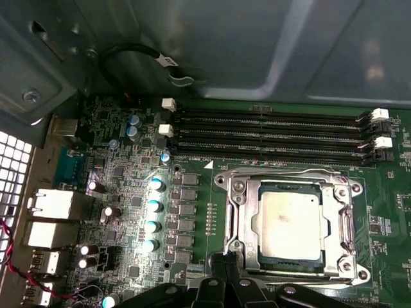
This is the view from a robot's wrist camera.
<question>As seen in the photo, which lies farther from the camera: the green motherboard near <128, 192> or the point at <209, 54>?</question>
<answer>Looks like the green motherboard near <128, 192>.</answer>
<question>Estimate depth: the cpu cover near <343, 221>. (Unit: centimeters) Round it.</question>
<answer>The cpu cover near <343, 221> sits about 17 centimeters away.</answer>
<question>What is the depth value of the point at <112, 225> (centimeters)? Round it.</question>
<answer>The depth is 18 centimeters.</answer>
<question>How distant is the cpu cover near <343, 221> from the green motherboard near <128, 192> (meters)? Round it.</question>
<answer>0.15 meters</answer>
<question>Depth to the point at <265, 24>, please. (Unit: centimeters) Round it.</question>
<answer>I'd say 13 centimeters.</answer>
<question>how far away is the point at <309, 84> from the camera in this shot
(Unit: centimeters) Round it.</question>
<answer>17 centimeters or so.</answer>
